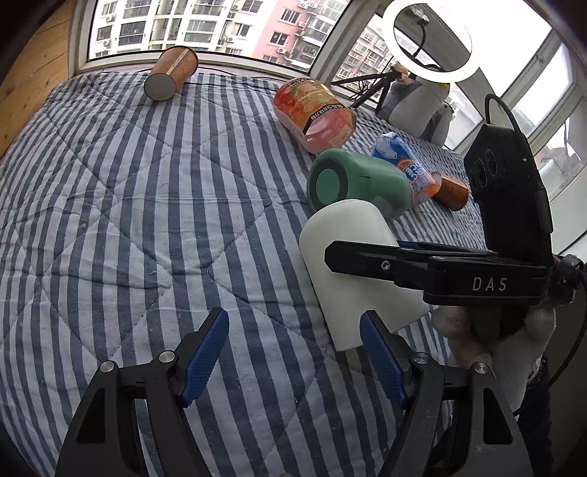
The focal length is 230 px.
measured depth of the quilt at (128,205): 15cm.
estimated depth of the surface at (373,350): 9cm.
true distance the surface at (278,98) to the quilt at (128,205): 23cm.
